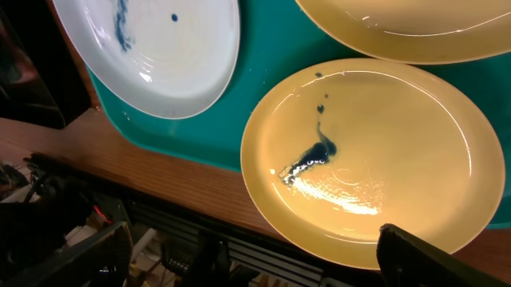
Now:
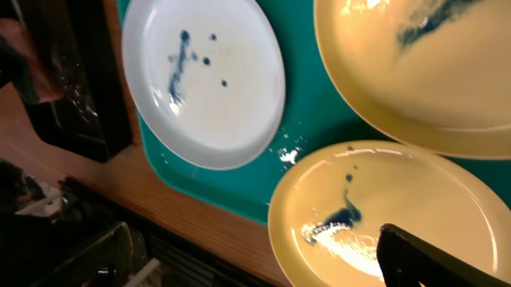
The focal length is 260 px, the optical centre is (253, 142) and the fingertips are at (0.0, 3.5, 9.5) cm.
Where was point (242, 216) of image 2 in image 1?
[216, 167]
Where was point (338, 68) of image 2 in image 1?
out of view
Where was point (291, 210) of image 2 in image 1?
[263, 152]
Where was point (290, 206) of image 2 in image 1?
[261, 148]
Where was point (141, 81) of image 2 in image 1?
[83, 29]
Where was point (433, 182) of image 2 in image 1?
[407, 102]
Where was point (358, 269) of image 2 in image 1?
[340, 204]
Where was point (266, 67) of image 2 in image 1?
out of view
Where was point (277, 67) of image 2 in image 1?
out of view
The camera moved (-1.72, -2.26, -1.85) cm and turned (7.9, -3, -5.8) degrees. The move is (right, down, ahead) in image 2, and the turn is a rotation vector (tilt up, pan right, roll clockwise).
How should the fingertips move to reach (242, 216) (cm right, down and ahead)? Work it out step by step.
In image 1: (216, 167)
Lens distortion: small
Corrected for the turn = (216, 167) rotated by (-7.9, 3, 5.8) degrees = (225, 200)
Parallax in x = 225 − 242 = -17 px
Pixels from centre = 225 − 253 = -28 px
Depth = (focal length × move right − pixels from centre × move ahead) / parallax = (260 × (-1.72) − (-28) × (-1.85)) / (-17) = (-447.2 − 51.8) / (-17) = -499 / (-17) = 29.4 cm
Right of the camera = (x − centre x) × depth / focal length = (242 − 253) × 29.4 / 260 = -1.2 cm
Down from the camera = (y − centre y) × depth / focal length = (216 − 142) × 29.4 / 260 = 8.4 cm
From the fingertips = (right, down, depth) − fingertips = (-1.2, 8.4, 29.4) − (0.0, 3.5, 9.5) = (-1.2, 4.9, 19.9) cm
Is that point where the fingertips would close? no
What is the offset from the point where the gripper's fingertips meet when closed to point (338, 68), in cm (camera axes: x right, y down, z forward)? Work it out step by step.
In image 1: out of view, so can't triangulate
Depth ≈ 18.0 cm
Right of the camera = (x − centre x) × depth / focal length = (338 − 253) × 18.0 / 260 = 5.9 cm
Down from the camera = (y − centre y) × depth / focal length = (68 − 142) × 18.0 / 260 = -5.1 cm
From the fingertips = (right, down, depth) − fingertips = (5.9, -5.1, 18.0) − (0.0, 3.5, 9.5) = (5.9, -8.6, 8.5) cm
Is that point where the fingertips would close? no
